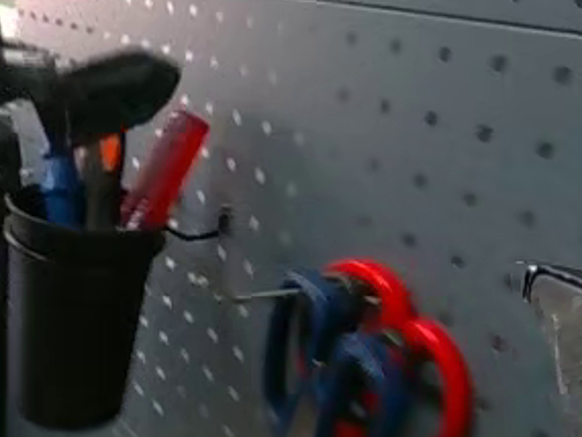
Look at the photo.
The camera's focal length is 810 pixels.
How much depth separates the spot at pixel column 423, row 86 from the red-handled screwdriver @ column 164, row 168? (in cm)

7.4 cm

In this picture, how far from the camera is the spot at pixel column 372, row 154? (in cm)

33.1 cm

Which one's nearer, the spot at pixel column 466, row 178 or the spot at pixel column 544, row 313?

the spot at pixel column 544, row 313

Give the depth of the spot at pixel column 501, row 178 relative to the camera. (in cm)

28.8 cm

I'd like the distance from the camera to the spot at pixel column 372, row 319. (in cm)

33.1 cm

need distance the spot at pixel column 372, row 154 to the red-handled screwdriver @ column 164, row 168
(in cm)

10.5 cm

